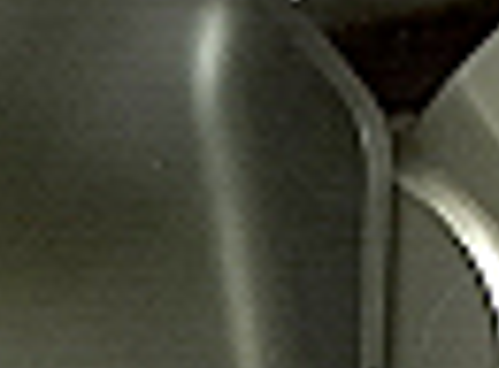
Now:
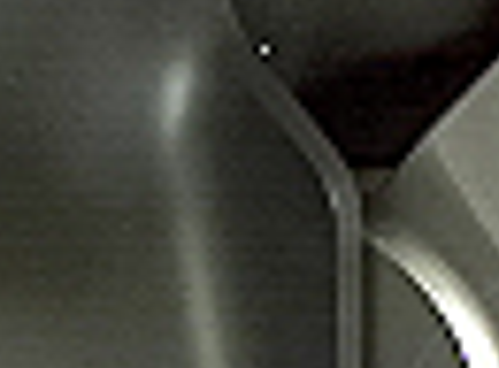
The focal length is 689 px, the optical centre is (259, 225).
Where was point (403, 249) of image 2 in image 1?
[432, 188]
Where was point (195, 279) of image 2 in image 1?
[225, 219]
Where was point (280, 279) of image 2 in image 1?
[308, 220]
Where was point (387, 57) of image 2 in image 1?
[411, 14]
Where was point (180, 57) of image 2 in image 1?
out of view
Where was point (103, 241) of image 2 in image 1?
[138, 176]
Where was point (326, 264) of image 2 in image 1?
[355, 203]
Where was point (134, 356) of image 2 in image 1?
[164, 292]
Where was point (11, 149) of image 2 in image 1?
[53, 78]
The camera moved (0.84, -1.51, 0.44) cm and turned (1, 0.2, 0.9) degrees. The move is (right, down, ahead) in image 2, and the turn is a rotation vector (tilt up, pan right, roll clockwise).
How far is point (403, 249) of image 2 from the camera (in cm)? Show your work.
Same point in image 1: (432, 188)
Lens distortion: small
With the camera's turn undone = (432, 188) rotated by (-1, -0.2, -0.9) degrees = (429, 197)
Parallax in y = 197 − 249 = -52 px
Pixels from centre = 197 − 225 = -28 px
Depth = (focal length × move down − pixels from centre × move ahead) ÷ parallax = (689 × (-1.51) − (-28) × 0.44) ÷ (-52) = (-1040.39 − (-12.32)) ÷ (-52) = -1028.07 ÷ (-52) = 19.8 cm
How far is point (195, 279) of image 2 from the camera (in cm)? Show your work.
Same point in image 1: (225, 219)
Lens distortion: small
With the camera's turn undone = (225, 219) rotated by (-1, -0.2, -0.9) degrees = (223, 232)
Parallax in y = 232 − 279 = -47 px
Pixels from centre = 232 − 225 = 7 px
Depth = (focal length × move down − pixels from centre × move ahead) ÷ parallax = (689 × (-1.51) − 7 × 0.44) ÷ (-47) = (-1040.39 − 3.08) ÷ (-47) = -1043.47 ÷ (-47) = 22.2 cm
